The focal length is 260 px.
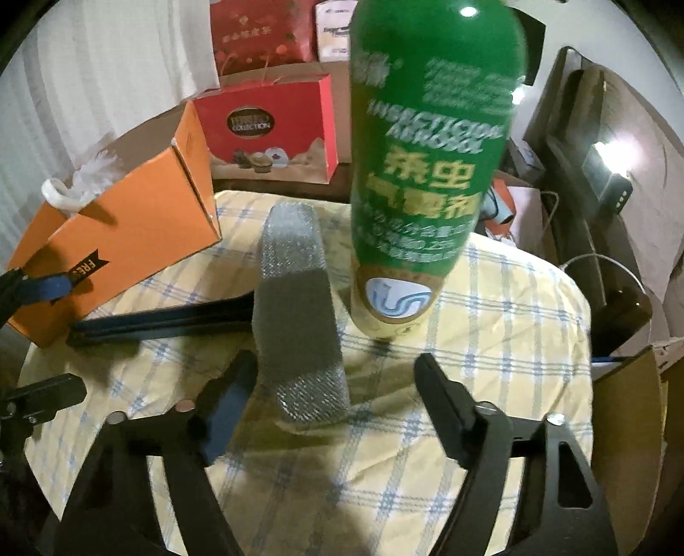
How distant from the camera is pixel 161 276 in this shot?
0.658 ft

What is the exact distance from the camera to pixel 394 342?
0.160 meters

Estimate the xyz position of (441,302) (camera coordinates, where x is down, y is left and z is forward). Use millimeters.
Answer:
(13, -74, 174)

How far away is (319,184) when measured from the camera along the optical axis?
1.858ft

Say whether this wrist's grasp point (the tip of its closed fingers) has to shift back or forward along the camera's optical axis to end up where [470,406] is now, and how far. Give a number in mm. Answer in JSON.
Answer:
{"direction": "back", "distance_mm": 57}

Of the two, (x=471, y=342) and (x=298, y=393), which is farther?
(x=471, y=342)

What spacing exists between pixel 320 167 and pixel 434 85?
0.530m

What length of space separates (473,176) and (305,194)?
528 millimetres

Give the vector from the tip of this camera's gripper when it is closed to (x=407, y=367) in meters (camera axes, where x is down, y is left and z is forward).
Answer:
(0.014, -0.043, 0.021)

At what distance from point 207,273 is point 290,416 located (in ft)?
0.469

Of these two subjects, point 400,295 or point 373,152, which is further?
point 400,295

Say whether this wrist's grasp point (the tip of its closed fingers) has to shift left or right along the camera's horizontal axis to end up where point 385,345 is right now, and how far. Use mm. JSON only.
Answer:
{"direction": "right", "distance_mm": 30}

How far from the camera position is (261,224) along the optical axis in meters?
0.227

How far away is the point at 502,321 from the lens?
162mm

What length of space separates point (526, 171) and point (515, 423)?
0.746 meters

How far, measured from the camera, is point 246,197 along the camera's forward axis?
250mm

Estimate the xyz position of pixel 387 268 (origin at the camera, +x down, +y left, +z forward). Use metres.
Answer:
(-0.006, -0.021, 0.103)

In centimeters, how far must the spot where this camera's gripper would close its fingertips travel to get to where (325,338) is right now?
1.1

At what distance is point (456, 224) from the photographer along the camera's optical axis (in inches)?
3.11

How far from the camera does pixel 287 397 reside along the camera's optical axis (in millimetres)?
114

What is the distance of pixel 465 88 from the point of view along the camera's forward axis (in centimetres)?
4.2

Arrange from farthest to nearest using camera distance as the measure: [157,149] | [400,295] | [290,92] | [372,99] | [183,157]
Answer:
[290,92] > [157,149] > [183,157] > [400,295] > [372,99]

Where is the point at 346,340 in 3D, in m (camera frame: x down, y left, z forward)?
(0.036, -0.007, 0.163)

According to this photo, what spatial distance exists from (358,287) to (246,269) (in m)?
0.107

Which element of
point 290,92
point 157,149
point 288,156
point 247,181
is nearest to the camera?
point 157,149

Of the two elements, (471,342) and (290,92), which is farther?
(290,92)

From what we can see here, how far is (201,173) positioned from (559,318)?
33.9cm
